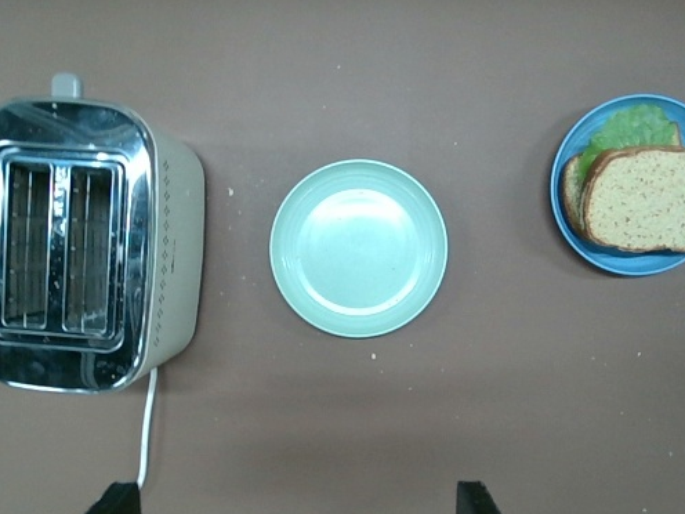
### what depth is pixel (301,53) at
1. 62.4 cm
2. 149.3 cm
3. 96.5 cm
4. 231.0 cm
1. 62.4 cm

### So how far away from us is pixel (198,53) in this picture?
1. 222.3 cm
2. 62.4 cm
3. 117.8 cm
2. 62.4 cm

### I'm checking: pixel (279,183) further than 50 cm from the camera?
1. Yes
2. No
1. Yes

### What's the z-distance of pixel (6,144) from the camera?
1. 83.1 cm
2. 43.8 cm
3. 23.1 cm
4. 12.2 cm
2. 43.8 cm

